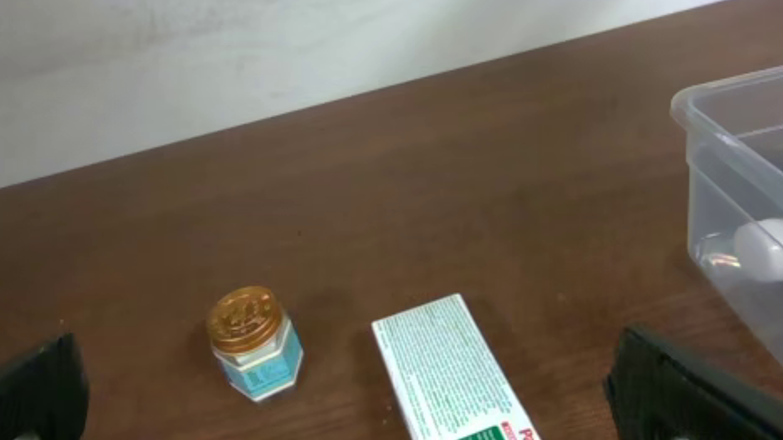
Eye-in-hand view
> Not the length, the width: how wide is the small gold-lidded jar? Measure in centimeters. Round it.
4 cm
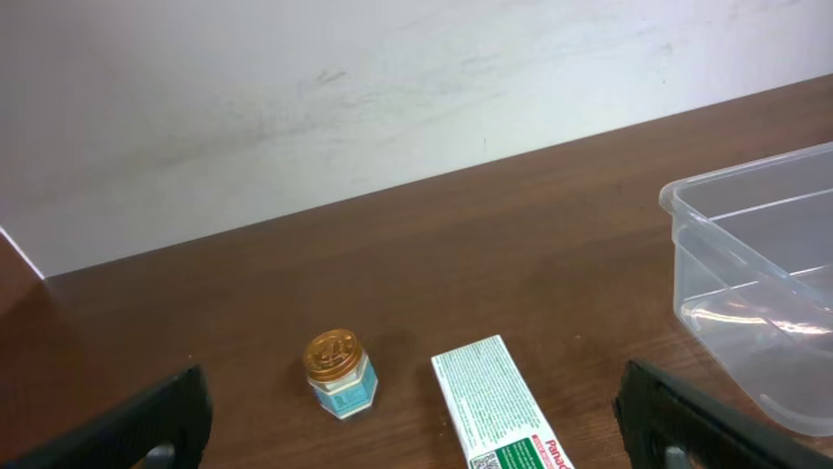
> Not the length, the width: how wide is the gold lid? Measure in centimeters. Round it.
4 cm
